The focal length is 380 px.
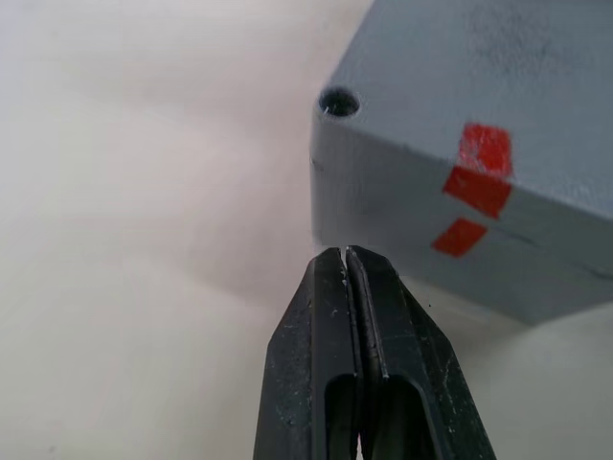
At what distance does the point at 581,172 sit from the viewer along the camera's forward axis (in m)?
0.072

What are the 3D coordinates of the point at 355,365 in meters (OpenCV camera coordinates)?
(0.008, 0.022, 0.059)

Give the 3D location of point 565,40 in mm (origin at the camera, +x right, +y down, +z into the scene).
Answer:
(63, -46, 90)

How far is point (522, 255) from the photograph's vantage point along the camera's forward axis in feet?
0.279

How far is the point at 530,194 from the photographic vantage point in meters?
0.070

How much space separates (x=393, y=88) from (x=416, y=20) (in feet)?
0.083

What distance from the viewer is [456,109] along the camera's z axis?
0.257ft

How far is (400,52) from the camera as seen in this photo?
0.281 ft

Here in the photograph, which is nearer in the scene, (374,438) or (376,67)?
(374,438)

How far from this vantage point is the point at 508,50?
88 millimetres

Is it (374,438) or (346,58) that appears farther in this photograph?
(346,58)

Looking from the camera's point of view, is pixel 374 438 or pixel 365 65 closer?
pixel 374 438

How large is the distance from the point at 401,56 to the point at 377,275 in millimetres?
50

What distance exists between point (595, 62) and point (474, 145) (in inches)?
1.71

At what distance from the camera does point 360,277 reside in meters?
0.076

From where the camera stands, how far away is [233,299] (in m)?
0.130

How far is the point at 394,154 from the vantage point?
0.247ft

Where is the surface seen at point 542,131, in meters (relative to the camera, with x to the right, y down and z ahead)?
(0.049, -0.020, 0.077)

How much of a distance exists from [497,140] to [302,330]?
0.053m
